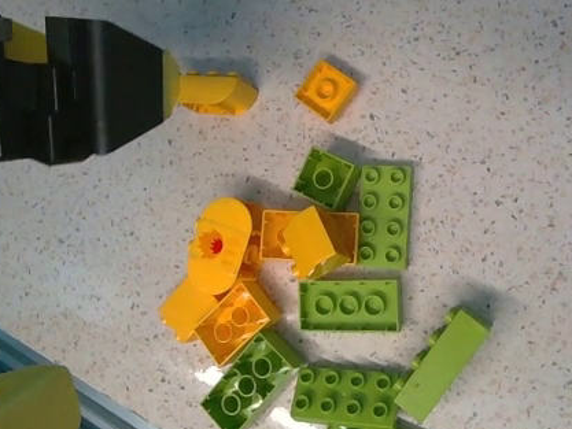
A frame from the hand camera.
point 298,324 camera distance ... 14.0 in
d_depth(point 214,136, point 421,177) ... 2.5 in
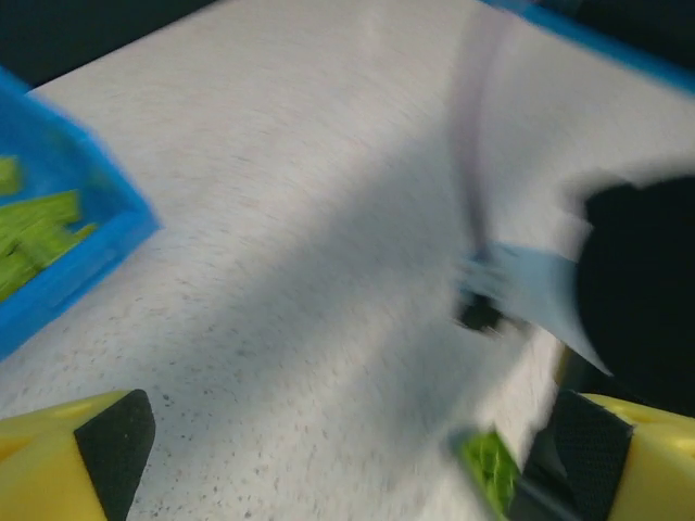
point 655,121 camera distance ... 21.1 in
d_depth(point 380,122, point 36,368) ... 6.9 in
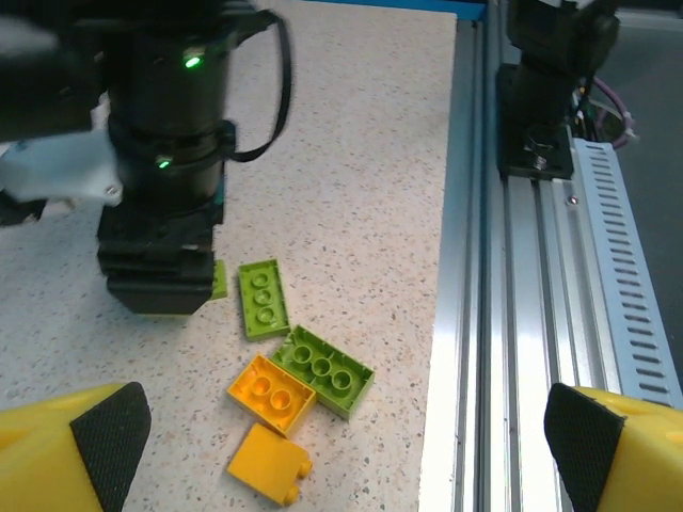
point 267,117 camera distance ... 18.5 in
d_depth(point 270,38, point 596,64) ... 8.3 in
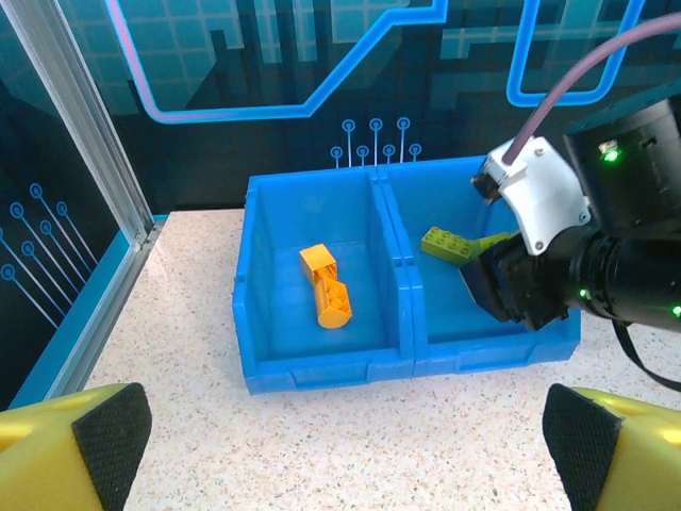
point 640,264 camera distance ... 8.6 in
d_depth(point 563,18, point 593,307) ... 8.5 in
